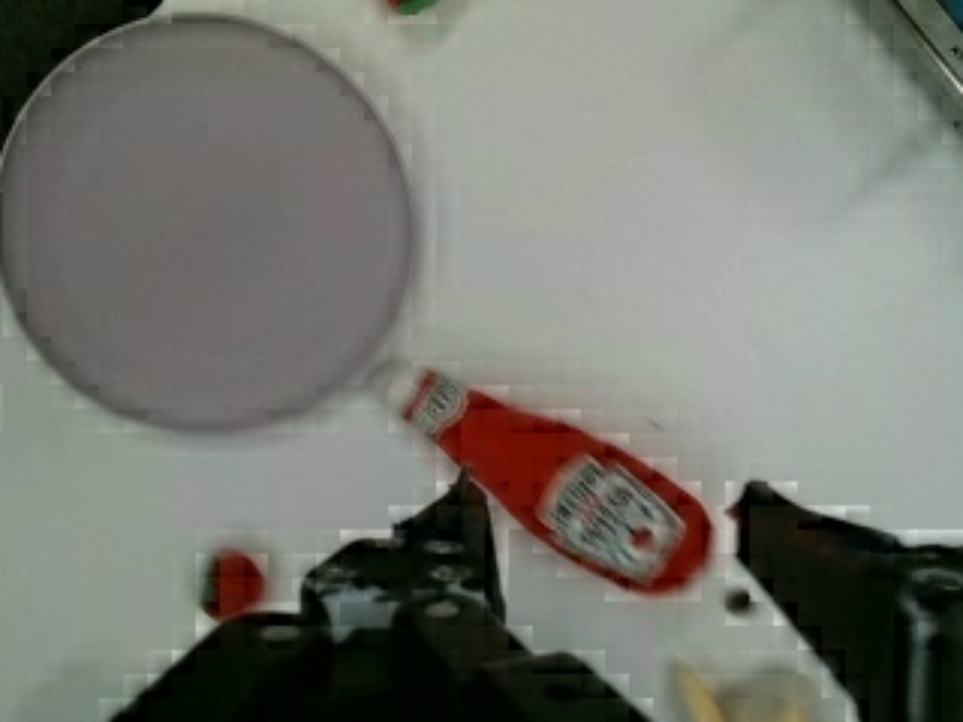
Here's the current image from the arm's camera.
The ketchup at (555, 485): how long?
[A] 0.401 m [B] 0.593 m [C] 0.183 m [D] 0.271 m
[C] 0.183 m
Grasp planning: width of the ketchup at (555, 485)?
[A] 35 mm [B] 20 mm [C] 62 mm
[C] 62 mm
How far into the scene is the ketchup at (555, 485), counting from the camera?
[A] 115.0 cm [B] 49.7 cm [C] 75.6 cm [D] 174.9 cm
[B] 49.7 cm
